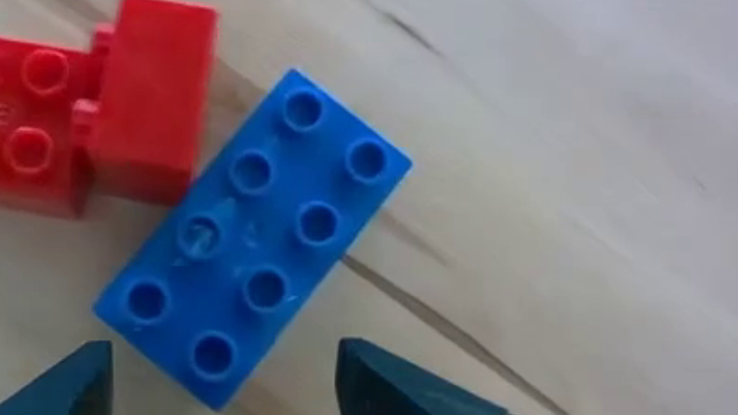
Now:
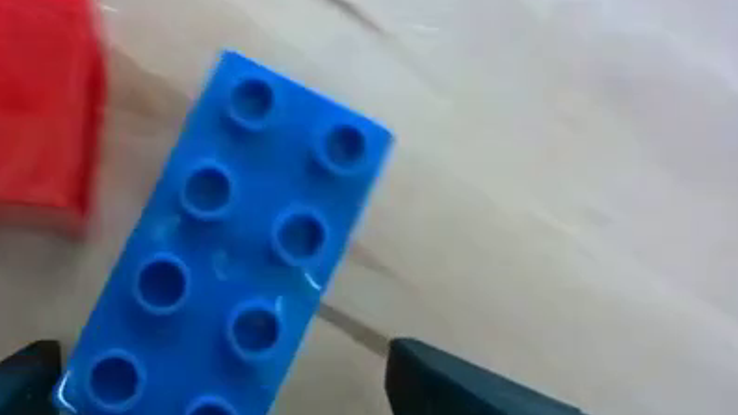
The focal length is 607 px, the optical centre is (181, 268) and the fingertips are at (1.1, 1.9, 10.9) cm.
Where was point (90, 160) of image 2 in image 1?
[197, 141]
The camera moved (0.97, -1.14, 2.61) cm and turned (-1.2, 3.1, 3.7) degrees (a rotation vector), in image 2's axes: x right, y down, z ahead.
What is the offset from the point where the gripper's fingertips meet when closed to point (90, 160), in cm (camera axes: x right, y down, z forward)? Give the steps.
In image 1: (197, 141)
Lens distortion: small
With the camera's turn undone = (197, 141) rotated by (1.2, -3.1, -3.7) degrees = (155, 128)
Parallax in x = 155 - 90 = 65 px
Pixels from centre = 155 - 181 = -26 px
Depth = (focal length * move right - pixels from centre * move ahead) / parallax = (607 * 0.97 - (-26) * 2.61) / 65 = (588.79 - (-67.86)) / 65 = 656.65 / 65 = 10.1 cm
Right of the camera = (x - centre x) * depth / focal length = (90 - 181) * 10.1 / 607 = -1.5 cm
Down from the camera = (y - centre y) * depth / focal length = (160 - 268) * 10.1 / 607 = -1.8 cm
From the fingertips = (right, down, depth) - fingertips = (-1.5, -1.8, 10.1) - (1.1, 1.9, 10.9) = (-2.6, -3.7, -0.8) cm
Would the fingertips close on that exact spot? no
